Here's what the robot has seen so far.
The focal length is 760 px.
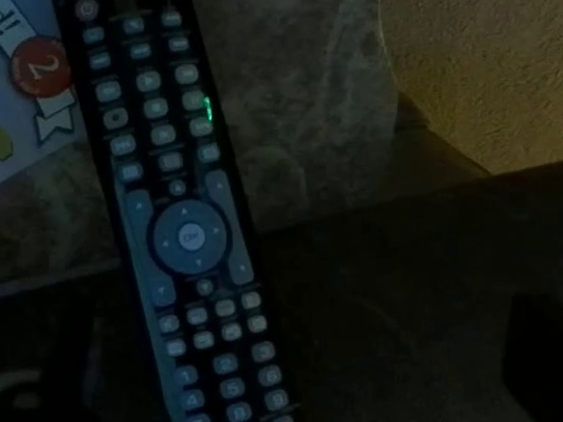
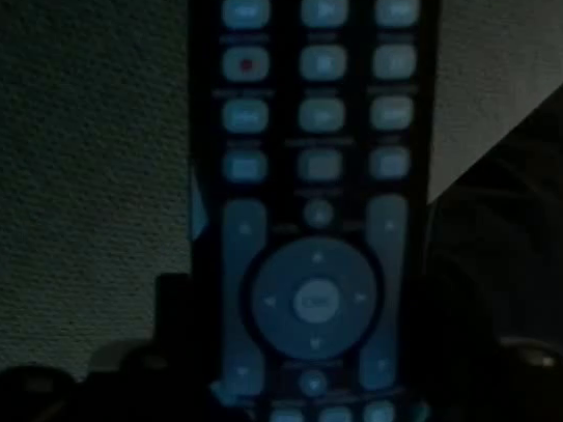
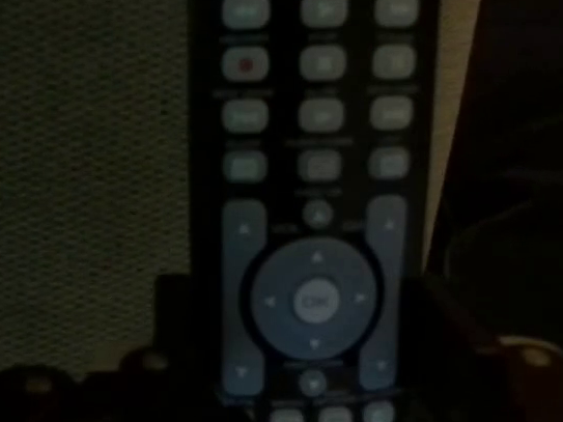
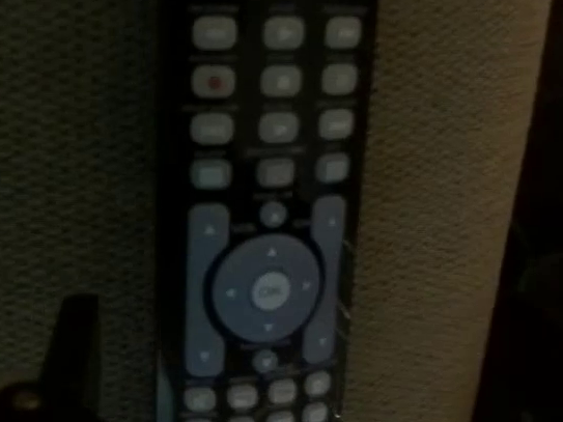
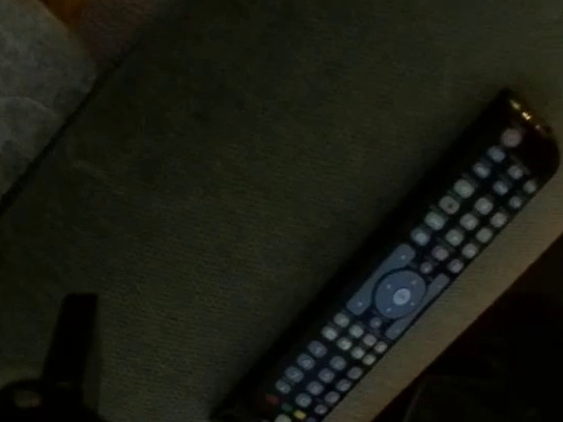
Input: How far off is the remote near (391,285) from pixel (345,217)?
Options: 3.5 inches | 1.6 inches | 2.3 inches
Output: 1.6 inches
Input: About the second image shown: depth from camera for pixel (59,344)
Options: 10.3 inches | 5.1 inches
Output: 10.3 inches
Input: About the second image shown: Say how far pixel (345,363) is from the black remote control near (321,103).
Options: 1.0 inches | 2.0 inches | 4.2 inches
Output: 2.0 inches
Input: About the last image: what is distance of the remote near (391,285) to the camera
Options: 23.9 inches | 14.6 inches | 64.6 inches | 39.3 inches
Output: 14.6 inches
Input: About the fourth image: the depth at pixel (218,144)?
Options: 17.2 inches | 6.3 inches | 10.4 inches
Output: 6.3 inches
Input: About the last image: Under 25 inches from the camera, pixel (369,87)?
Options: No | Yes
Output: Yes
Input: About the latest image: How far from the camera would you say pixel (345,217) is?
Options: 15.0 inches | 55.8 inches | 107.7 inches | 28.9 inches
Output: 15.0 inches
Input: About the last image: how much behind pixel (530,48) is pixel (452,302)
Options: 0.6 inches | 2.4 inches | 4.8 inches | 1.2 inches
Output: 2.4 inches
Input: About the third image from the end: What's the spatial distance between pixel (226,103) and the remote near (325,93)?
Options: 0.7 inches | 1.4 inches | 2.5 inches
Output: 0.7 inches
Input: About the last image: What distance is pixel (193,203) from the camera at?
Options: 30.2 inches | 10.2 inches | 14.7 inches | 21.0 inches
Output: 14.7 inches
